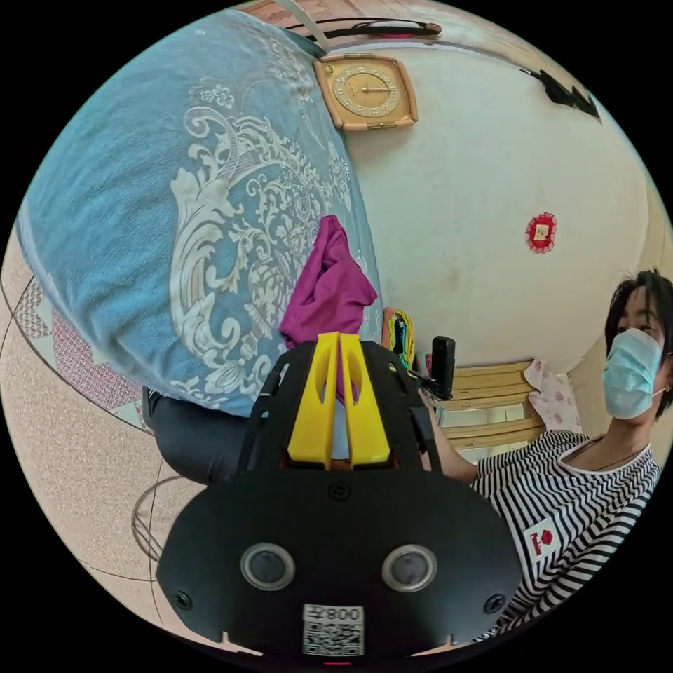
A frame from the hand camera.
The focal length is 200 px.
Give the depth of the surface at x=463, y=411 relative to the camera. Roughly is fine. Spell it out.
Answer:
One thousand seven hundred forty-nine millimetres.
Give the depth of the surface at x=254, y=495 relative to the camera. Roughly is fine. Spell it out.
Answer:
Forty-three millimetres.
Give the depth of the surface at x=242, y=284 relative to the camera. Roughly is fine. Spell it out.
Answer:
One hundred sixty-five millimetres.
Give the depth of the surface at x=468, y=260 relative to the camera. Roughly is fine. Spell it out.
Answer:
One thousand fifty-four millimetres.
